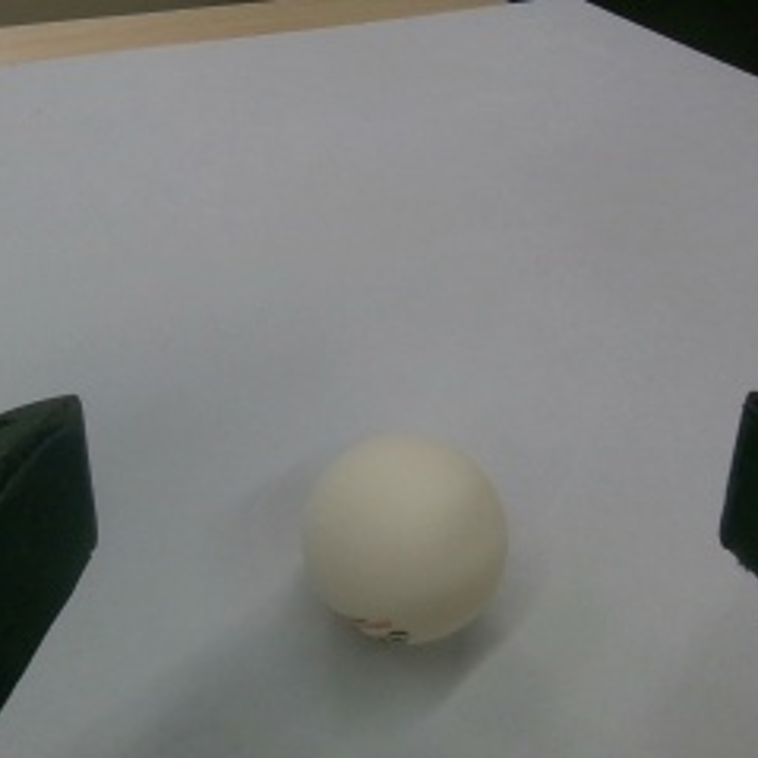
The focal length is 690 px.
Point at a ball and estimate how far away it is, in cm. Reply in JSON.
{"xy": [402, 535], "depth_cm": 11.9}
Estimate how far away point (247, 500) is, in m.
0.16
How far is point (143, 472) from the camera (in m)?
0.16
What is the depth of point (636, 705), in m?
0.14
